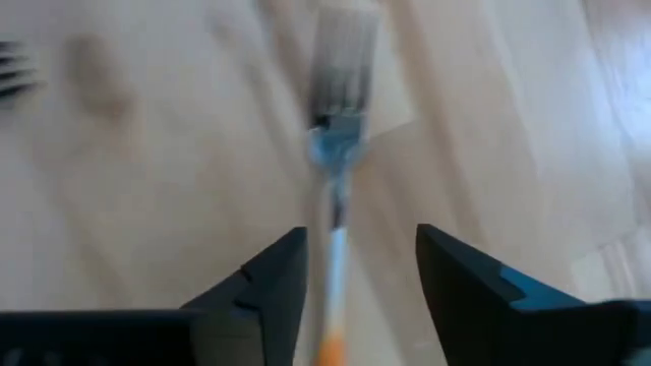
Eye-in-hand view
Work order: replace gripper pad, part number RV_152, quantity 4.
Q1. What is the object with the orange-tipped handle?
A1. A fork

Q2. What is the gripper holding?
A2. The gripper doesn't appear to be holding anything.

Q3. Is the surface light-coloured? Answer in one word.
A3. Yes

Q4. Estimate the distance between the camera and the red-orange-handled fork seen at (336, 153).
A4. ~135 millimetres

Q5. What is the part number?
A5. The part number is RV_152.

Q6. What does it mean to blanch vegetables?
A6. Boil briefly, then chill quickly

